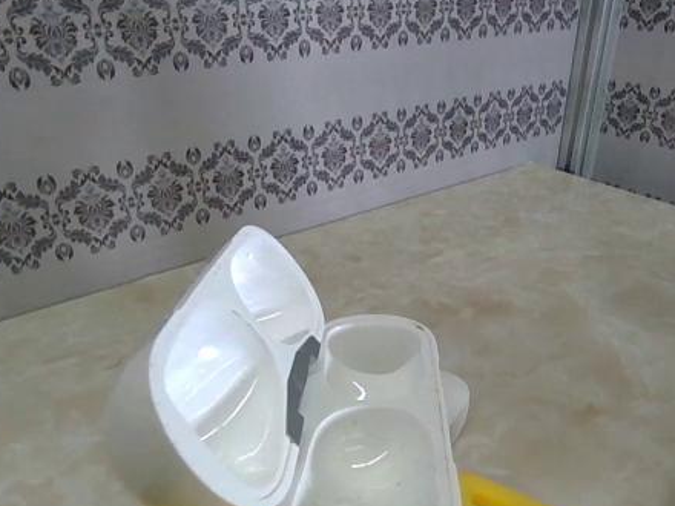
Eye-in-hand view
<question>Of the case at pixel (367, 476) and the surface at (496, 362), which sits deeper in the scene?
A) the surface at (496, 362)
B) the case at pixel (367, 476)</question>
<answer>A</answer>
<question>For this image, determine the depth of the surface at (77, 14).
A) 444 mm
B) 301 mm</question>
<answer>A</answer>
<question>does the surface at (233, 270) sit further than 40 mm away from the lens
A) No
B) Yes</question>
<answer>B</answer>
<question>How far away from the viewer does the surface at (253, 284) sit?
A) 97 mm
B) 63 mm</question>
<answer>A</answer>
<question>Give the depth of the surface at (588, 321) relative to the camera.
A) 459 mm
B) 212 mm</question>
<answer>A</answer>
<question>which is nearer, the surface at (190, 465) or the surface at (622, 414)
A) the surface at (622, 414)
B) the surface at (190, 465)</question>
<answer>B</answer>
